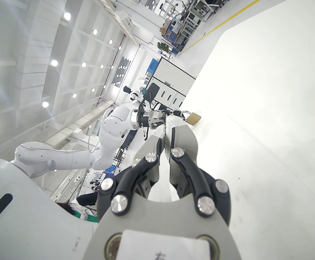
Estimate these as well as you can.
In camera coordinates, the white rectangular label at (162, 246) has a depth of 0.043 m.
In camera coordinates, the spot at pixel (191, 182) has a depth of 0.069 m.
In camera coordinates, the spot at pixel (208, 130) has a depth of 0.318 m.
